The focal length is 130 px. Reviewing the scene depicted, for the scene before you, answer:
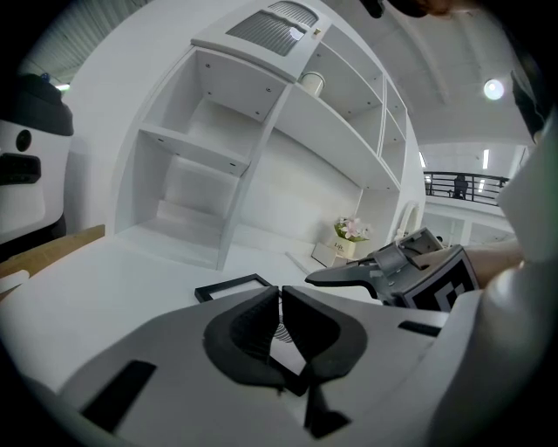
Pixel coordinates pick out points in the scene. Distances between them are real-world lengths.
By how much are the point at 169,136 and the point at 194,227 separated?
0.32m

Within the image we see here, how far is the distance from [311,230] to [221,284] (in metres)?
0.53

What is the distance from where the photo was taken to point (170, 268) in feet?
0.68

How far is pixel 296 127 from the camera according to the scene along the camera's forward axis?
423mm

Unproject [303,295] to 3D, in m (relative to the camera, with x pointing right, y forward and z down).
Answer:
(0.018, 0.087, 0.052)

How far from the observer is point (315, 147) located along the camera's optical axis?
1.724ft

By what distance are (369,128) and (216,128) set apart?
2.107 feet

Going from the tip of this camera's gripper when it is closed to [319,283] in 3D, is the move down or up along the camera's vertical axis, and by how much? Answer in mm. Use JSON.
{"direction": "down", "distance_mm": 26}

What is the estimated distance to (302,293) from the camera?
9.1cm

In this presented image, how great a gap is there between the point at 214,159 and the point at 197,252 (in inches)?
9.05

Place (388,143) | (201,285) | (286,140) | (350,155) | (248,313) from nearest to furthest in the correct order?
1. (248,313)
2. (201,285)
3. (350,155)
4. (286,140)
5. (388,143)

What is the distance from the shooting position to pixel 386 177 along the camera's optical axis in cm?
48.4

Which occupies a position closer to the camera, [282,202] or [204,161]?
[204,161]

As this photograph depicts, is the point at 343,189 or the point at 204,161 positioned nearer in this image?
the point at 204,161

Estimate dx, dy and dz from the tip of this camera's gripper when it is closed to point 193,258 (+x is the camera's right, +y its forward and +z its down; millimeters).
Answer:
(-194, 146, 25)

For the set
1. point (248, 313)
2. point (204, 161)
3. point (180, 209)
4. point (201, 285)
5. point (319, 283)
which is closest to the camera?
point (248, 313)

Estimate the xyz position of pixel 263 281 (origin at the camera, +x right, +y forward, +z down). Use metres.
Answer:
(-0.033, 0.285, 0.133)

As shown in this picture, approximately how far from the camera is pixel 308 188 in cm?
61.0

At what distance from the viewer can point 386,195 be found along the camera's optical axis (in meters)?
0.59

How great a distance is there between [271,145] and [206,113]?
0.951 feet

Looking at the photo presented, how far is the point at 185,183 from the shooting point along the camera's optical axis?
0.41m

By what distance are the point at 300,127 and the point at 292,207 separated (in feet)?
1.09

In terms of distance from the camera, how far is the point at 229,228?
0.27 metres

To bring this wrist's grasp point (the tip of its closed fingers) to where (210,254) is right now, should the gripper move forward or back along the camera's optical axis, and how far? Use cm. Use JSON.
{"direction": "forward", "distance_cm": 19.5}

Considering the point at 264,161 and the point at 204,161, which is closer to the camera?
the point at 204,161

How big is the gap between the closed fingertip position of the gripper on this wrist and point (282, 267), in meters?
0.34

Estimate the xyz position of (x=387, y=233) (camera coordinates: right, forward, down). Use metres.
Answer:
(0.554, 0.555, 0.053)
